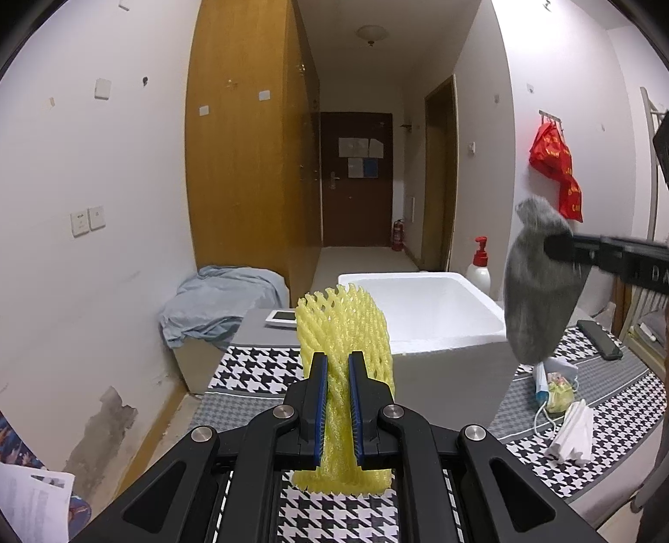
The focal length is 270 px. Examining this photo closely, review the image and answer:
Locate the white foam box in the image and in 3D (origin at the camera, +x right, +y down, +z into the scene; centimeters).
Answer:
[443,310], at (15.2, 5.3, 34.8)

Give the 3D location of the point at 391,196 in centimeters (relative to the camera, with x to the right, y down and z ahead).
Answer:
(83.3, -111.6, 378.6)

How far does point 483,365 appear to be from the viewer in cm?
19.6

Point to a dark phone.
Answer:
[599, 338]

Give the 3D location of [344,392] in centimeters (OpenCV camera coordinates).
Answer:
(0.4, 5.5, 11.3)

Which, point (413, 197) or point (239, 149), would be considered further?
point (413, 197)

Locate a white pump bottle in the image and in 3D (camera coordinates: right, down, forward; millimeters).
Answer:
(480, 267), at (258, -11, 423)

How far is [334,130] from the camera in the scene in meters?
3.481

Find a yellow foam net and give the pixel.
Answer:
(344, 336)

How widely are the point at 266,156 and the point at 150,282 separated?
2.809ft

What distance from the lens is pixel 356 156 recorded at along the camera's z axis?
3606 millimetres

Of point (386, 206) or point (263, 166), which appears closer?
point (263, 166)

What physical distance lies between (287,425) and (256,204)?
1.431 metres

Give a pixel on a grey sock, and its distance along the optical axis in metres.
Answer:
(538, 293), 0.145 metres

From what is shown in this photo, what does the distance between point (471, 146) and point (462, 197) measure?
42.6 cm

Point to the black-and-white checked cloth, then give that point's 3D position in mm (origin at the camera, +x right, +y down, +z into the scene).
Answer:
(257, 367), at (-129, 158, 412)

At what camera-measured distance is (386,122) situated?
11.178ft

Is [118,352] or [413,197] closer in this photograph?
[118,352]

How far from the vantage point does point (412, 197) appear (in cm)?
328.9

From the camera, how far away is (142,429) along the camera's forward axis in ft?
2.603

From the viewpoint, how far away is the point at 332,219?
12.862ft

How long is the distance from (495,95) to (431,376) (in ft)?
5.930

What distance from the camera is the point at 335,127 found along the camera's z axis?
11.380 feet
